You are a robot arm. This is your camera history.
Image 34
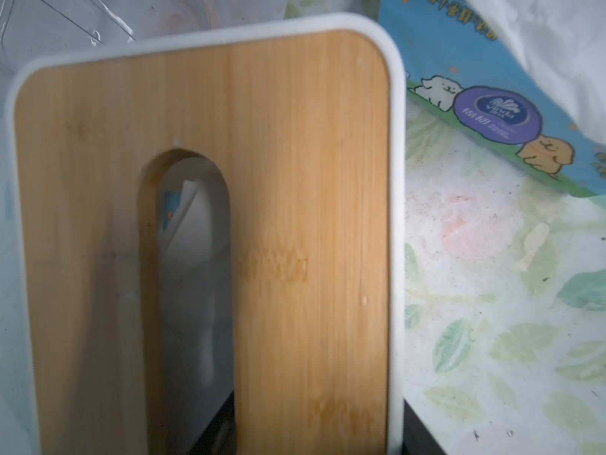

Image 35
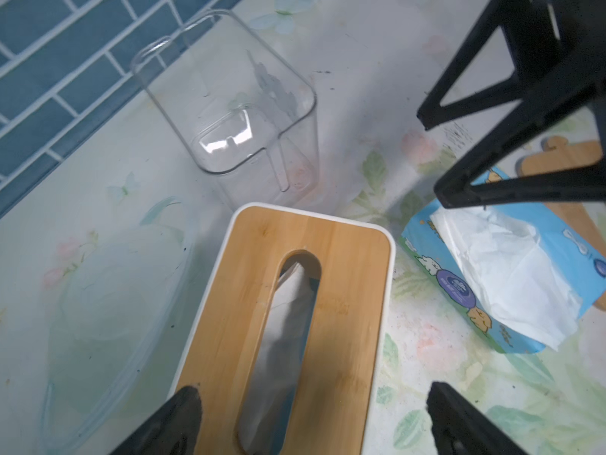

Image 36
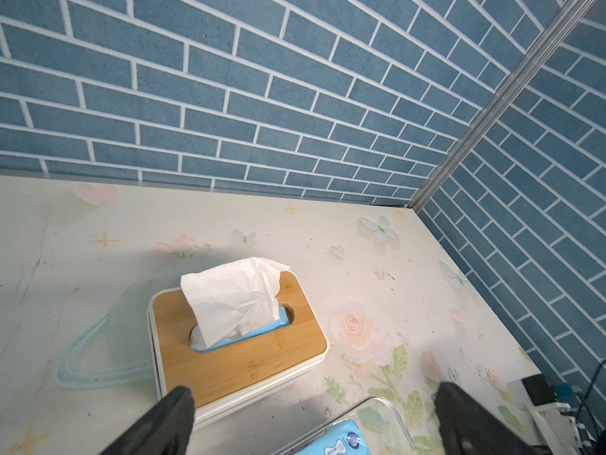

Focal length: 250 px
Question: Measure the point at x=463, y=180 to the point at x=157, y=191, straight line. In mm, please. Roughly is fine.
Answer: 769 millimeters

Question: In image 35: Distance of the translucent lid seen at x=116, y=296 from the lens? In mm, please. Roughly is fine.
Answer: 294 millimeters

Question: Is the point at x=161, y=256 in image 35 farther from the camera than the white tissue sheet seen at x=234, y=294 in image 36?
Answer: yes

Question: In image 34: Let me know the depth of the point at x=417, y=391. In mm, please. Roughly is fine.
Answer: 160 millimeters

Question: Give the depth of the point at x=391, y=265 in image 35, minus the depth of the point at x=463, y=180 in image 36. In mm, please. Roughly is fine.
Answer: -566 millimeters

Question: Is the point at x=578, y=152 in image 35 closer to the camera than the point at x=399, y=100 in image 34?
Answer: no

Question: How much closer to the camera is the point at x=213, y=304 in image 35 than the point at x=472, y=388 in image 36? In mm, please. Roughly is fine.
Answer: 259 millimeters

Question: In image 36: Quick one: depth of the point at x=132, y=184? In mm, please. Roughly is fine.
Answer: 477 millimeters

